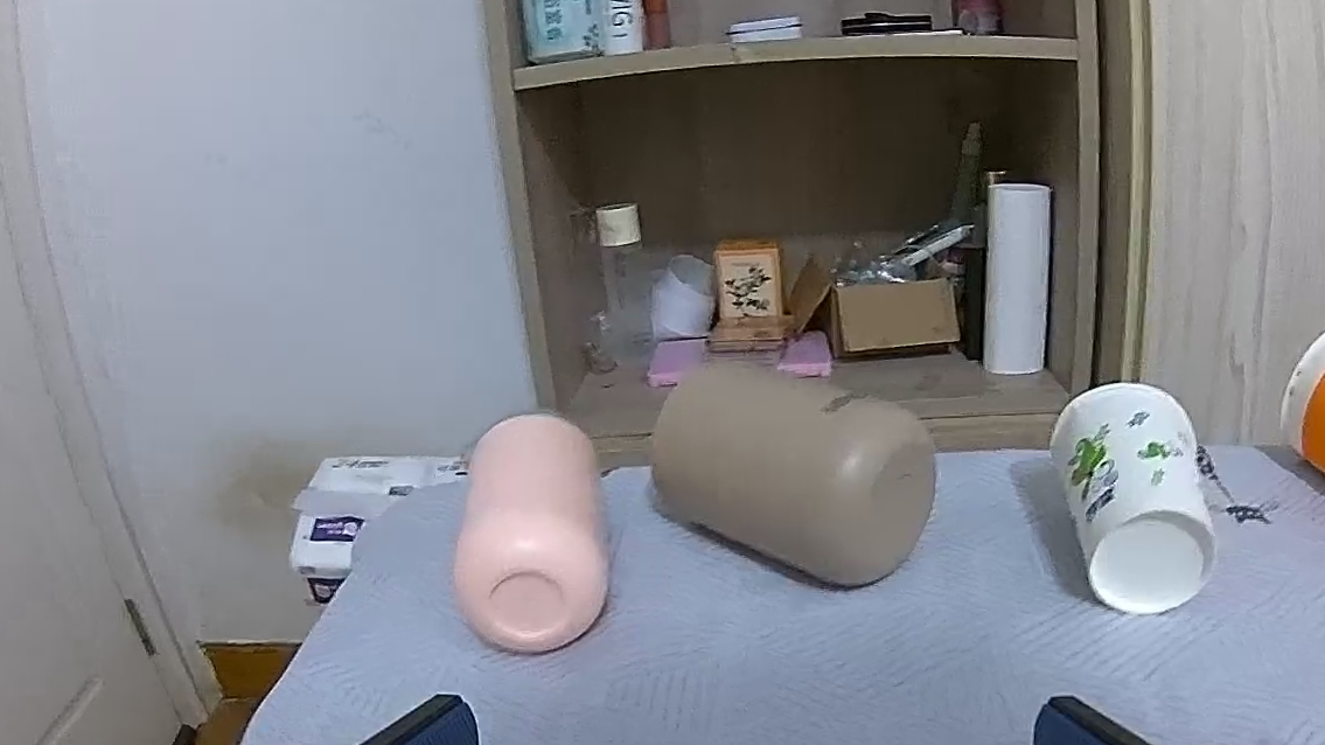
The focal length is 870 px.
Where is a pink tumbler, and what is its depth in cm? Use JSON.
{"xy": [531, 545], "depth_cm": 30.6}
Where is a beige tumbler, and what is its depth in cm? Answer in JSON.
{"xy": [816, 478], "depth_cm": 32.6}
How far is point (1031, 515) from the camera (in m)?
0.397
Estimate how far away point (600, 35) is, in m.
0.649
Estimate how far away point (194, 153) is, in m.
0.941
